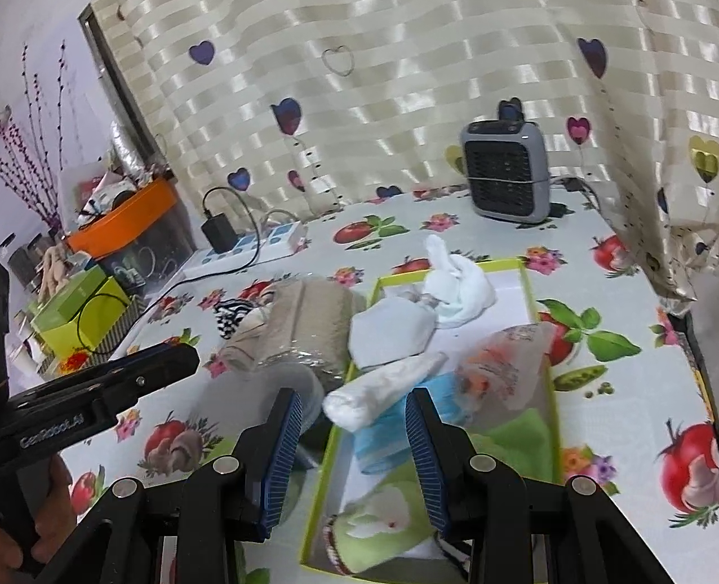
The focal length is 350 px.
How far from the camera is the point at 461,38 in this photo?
1.300 feet

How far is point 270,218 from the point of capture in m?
0.681

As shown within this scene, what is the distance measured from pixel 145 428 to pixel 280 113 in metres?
0.519

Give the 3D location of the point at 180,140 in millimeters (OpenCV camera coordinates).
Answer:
(-365, -317, 596)

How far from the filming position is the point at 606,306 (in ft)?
0.877

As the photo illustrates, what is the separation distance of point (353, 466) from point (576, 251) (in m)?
0.331

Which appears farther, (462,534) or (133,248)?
(133,248)

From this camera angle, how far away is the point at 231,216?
0.684 meters

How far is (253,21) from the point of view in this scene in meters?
0.412

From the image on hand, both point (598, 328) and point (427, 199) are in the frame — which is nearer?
point (598, 328)

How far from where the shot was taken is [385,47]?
43.6 cm

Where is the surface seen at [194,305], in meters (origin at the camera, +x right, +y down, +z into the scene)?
(-0.286, 0.021, 0.552)

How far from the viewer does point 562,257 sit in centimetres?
34.5

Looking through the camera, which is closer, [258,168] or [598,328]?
[598,328]

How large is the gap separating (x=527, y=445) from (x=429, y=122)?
1.600 feet

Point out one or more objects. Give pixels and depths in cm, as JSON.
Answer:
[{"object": "green rabbit towel", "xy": [386, 520], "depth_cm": 15.5}, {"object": "charger", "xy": [220, 234], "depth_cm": 59.5}, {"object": "lime-rimmed box", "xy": [519, 274], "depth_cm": 31.9}, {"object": "grey heater", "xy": [507, 176], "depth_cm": 38.7}, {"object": "blue mask", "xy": [386, 429], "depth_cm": 22.0}, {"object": "orange tray", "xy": [127, 221], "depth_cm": 57.9}]

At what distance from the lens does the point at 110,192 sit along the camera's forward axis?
576 millimetres

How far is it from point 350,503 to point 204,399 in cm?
22.2
